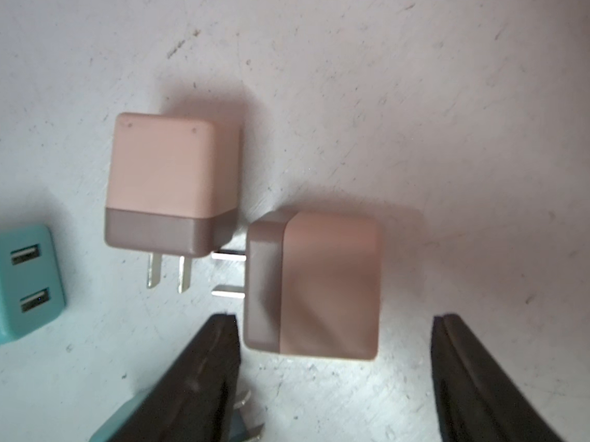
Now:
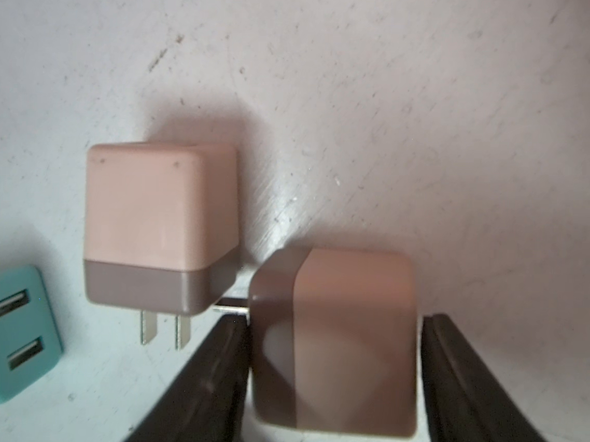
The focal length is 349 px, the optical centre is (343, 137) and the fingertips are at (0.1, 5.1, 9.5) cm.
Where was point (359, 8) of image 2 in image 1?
[347, 18]
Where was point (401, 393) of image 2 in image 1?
[367, 325]
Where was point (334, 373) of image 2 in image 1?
[313, 309]
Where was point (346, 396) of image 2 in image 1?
[322, 326]
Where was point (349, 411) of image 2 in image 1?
[324, 339]
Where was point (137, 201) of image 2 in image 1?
[158, 159]
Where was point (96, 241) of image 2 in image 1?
[118, 192]
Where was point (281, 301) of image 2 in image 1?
[273, 250]
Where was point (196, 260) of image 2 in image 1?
[205, 211]
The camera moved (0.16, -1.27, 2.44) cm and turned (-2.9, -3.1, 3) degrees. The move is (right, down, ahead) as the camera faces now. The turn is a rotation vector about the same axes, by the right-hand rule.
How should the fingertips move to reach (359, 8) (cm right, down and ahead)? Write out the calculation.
Same point in image 1: (347, 18)
Lens distortion: small, but non-square pixels can throw off triangulation
Depth by eye: about 10.9 cm
Right of the camera: about 0.5 cm
Down from the camera: about -3.8 cm
From the fingertips = (right, down, depth) - fingertips = (0.5, -3.8, 10.9) - (0.1, 5.1, 9.5) = (0.4, -8.9, 1.4) cm
Is that point where the fingertips would close? no
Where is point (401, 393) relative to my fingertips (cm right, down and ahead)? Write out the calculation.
Same point in image 1: (367, 325)
Lens distortion: small
Without the rotation = (367, 325) rotated by (2.9, 3.1, -3) degrees = (394, 302)
Parallax in y = 302 - 393 = -91 px
Pixels from centre = 302 - 137 = 165 px
Depth = (focal length * move down - pixels from centre * move ahead) / parallax = (349 * (-1.27) - 165 * 2.44) / (-91) = (-443.23 - 402.6) / (-91) = -845.83 / (-91) = 9.3 cm
Right of the camera: about 1.5 cm
Down from the camera: about 6.4 cm
From the fingertips = (right, down, depth) - fingertips = (1.5, 6.4, 9.3) - (0.1, 5.1, 9.5) = (1.4, 1.3, -0.2) cm
Is that point where the fingertips would close? maybe
